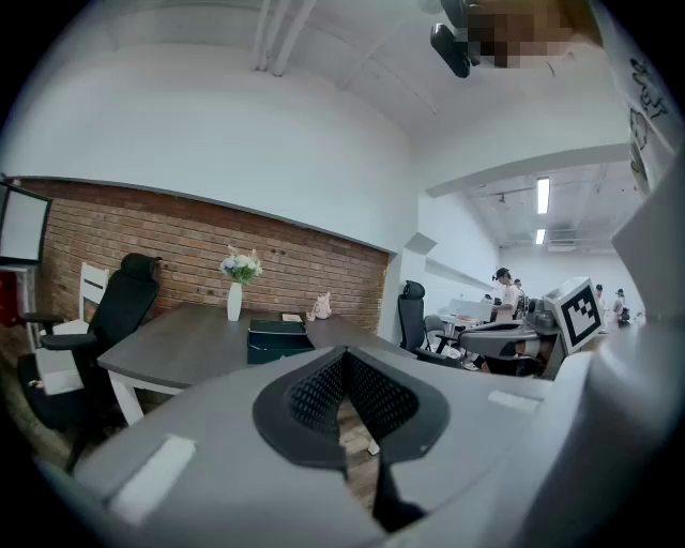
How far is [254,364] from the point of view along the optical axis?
1.482 ft

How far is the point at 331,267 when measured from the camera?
1356 mm

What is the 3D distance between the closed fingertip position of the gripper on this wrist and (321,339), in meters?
0.76

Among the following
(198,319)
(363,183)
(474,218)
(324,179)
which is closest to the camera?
(198,319)

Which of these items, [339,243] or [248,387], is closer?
[248,387]

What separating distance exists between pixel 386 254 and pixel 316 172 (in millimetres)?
1046

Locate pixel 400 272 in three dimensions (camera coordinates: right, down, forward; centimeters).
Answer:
(56.2, 0.1, 152.4)

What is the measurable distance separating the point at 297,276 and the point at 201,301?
0.70 metres

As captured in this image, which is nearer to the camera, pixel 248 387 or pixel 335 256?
pixel 248 387

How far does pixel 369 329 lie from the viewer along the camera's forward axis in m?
1.60

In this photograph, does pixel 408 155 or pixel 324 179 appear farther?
pixel 408 155

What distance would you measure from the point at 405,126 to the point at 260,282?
2.52 m

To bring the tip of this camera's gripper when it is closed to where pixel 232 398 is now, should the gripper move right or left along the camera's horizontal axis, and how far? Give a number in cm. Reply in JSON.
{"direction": "left", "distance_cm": 5.1}

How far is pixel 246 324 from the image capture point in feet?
2.52

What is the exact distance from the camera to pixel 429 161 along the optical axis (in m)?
1.47

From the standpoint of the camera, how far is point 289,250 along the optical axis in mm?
1174

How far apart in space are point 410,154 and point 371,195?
102.8cm

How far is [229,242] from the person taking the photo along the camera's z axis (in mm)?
959

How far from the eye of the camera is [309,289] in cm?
126.6

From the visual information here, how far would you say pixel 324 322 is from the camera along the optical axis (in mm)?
1100

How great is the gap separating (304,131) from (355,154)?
0.49m

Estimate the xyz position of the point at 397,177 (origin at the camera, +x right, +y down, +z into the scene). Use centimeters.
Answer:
(58.5, -102.5, 154.6)

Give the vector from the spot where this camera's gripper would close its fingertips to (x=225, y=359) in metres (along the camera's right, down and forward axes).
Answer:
(-0.398, 0.235, 0.319)

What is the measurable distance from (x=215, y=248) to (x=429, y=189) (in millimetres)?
1995

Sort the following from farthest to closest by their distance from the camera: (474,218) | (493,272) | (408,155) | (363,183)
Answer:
1. (493,272)
2. (474,218)
3. (408,155)
4. (363,183)

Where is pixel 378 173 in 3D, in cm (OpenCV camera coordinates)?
(34.1, -95.5, 140.9)

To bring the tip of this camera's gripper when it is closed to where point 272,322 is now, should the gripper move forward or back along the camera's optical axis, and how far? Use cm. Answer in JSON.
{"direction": "forward", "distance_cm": 60.2}
